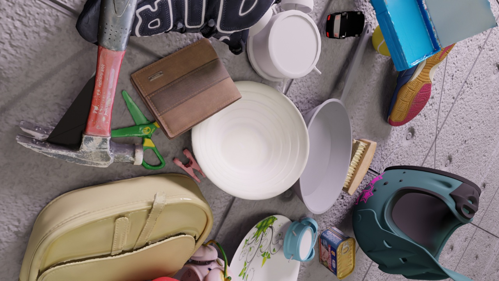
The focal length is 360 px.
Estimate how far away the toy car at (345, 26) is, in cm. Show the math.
Edge pixels: (325, 25), (364, 25)
Real size: about 6.5 cm
Size in the image = 364 - 325 = 39 px
Depth = focal length * real size / size in the image = 360 * 6.5 / 39 = 60.0 cm
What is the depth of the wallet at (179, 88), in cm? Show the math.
Edge pixels: (148, 108), (223, 64)
Real size: about 11.7 cm
Size in the image = sqrt((223 - 148)^2 + (108 - 64)^2) = 87 px
Depth = focal length * real size / size in the image = 360 * 11.7 / 87 = 48.4 cm
